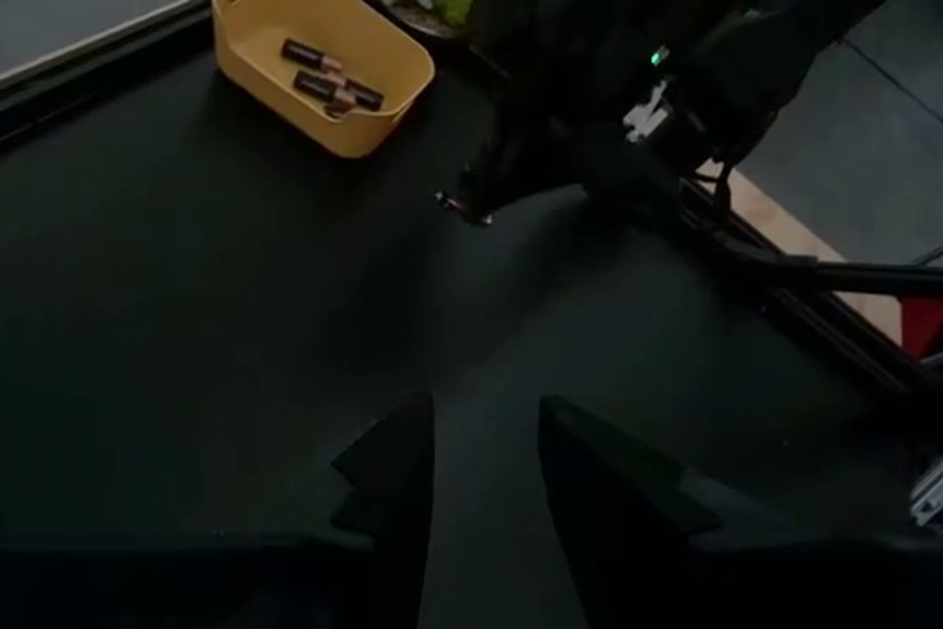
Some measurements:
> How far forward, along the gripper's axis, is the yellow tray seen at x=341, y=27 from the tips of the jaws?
15.9 inches
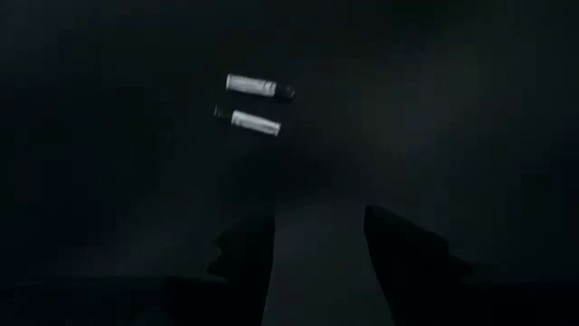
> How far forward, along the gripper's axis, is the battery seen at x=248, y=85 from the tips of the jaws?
3.7 inches
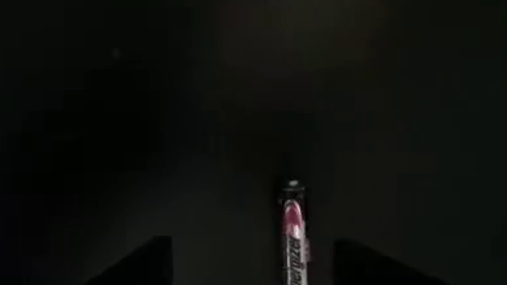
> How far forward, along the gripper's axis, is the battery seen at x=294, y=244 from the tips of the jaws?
1.3 inches
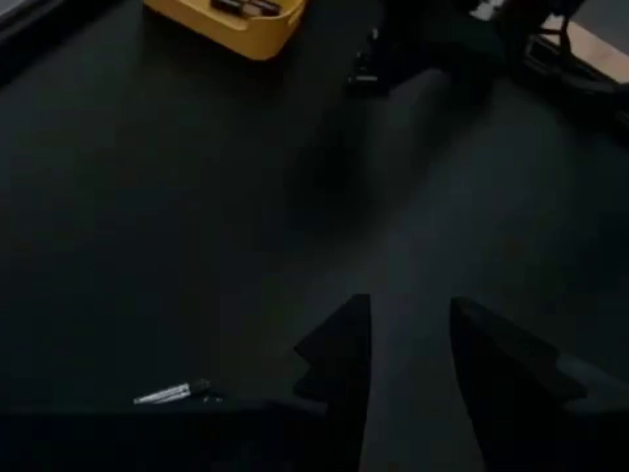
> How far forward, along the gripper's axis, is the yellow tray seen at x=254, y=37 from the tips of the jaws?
12.6 inches
